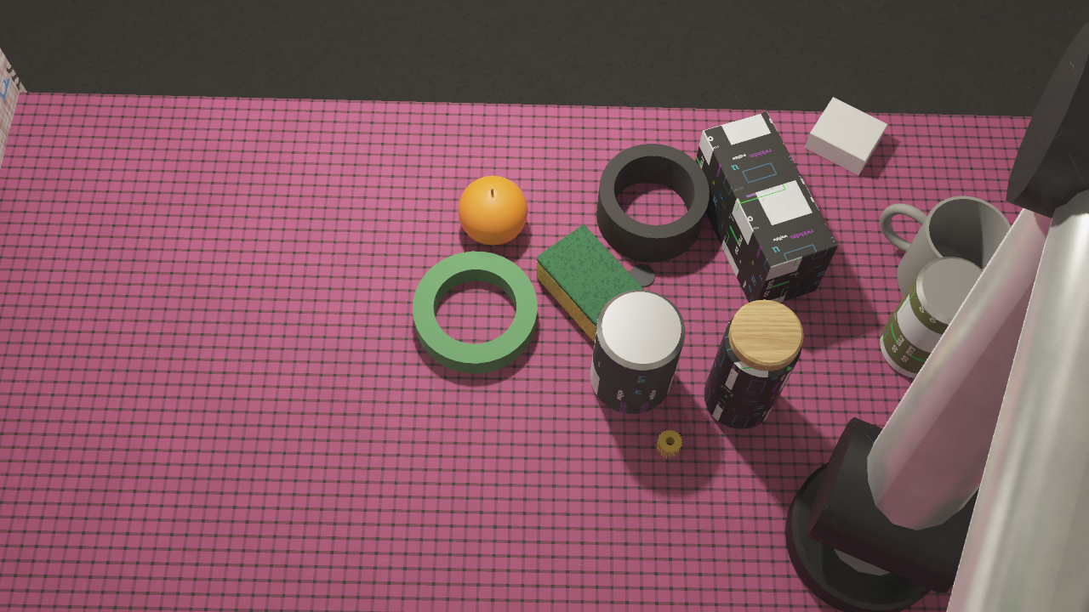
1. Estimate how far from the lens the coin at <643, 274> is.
About 1.153 m.
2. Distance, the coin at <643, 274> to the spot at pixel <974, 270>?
About 0.298 m.
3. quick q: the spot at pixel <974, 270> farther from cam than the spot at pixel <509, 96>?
No.
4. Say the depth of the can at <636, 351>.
About 1.000 m.
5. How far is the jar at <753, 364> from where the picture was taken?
About 0.964 m.
